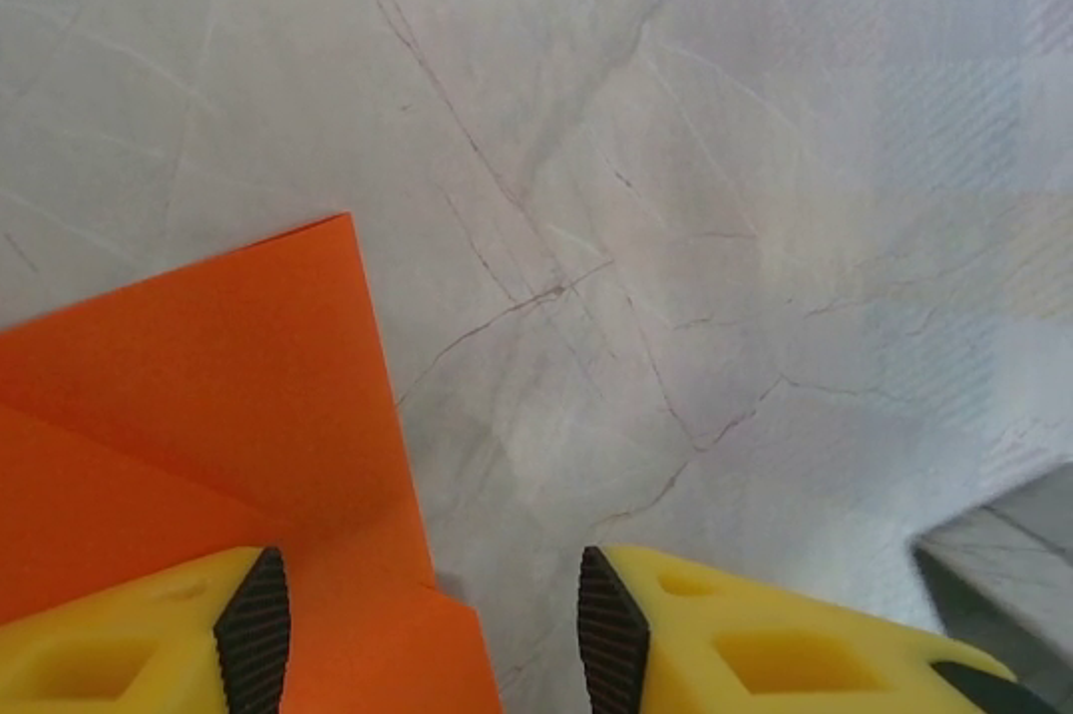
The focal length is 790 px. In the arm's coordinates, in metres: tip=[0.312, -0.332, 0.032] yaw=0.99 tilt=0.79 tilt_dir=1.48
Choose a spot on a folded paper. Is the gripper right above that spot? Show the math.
Folded paper: pixel (98, 429)
Going straight down, the gripper lands at: (359, 549)
Error right in the image ≈ -0.033 m
Error up in the image ≈ 0.023 m
Image right, in the arm's axes = (cos(yaw), sin(yaw)) = (cos(0.99), sin(0.99)) = (0.549, 0.836)
Image up, in the arm's axes = (-sin(yaw), cos(yaw)) = (-0.836, 0.549)
Move = error right * image right + error up * image up = -0.033 * (0.549, 0.836) + 0.023 * (-0.836, 0.549) = (-0.037, -0.015) m
Goal = tip + move = (0.312, -0.332) + (-0.037, -0.015) = (0.275, -0.347) m
Length of the move = sqrt((-0.037)^2 + (-0.015)^2) = 0.040 m
Lined up (within 0.02 m)? 0.040 >= 0.02, so no
